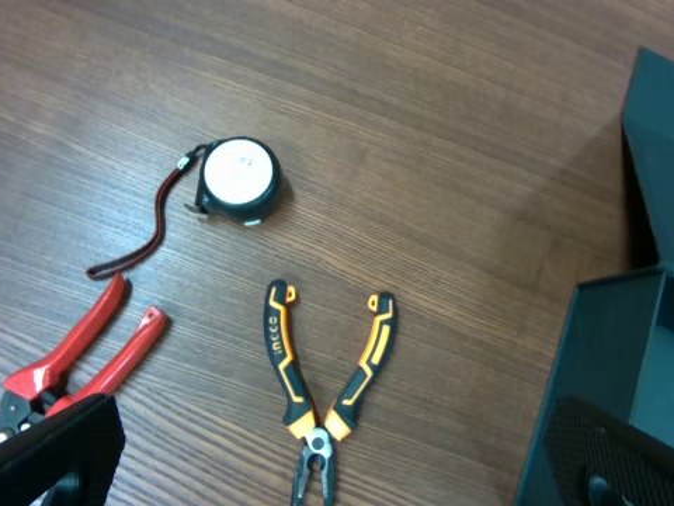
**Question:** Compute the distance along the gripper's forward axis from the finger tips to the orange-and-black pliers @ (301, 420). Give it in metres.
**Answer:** 0.143 m

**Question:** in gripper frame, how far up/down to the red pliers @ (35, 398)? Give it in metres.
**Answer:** down 0.129 m

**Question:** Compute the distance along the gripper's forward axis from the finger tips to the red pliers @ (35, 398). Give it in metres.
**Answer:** 0.139 m

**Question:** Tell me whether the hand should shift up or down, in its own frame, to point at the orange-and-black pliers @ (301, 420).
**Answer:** down

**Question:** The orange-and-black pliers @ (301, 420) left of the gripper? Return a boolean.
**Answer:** true

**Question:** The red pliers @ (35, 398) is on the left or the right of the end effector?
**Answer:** left

